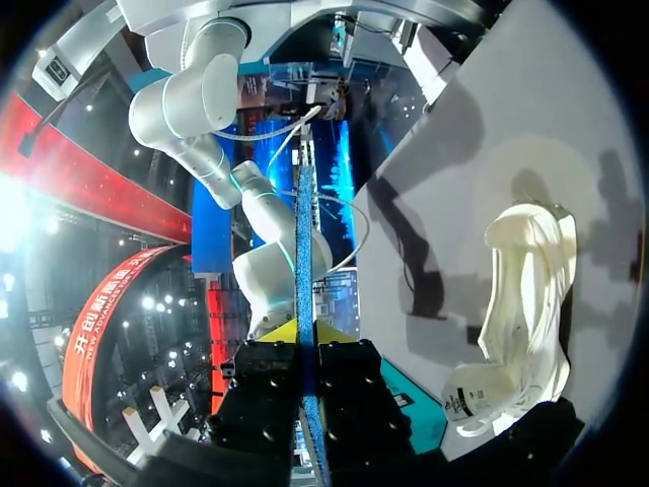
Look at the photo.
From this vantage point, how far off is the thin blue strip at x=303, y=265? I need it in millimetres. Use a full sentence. From the viewpoint of this photo, the thin blue strip at x=303, y=265 is 99 millimetres away.
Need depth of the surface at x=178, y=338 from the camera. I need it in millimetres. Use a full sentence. The distance between the lens and the surface at x=178, y=338 is 4154 millimetres.
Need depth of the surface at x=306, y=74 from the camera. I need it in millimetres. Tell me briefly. The depth of the surface at x=306, y=74 is 2024 millimetres.
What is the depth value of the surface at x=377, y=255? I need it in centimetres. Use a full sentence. Seen from the camera, the surface at x=377, y=255 lies at a depth of 69.3 centimetres.
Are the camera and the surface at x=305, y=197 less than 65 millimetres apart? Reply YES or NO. NO
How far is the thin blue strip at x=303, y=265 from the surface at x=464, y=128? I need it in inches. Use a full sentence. As the crow flies, the thin blue strip at x=303, y=265 to the surface at x=464, y=128 is 13.7 inches.
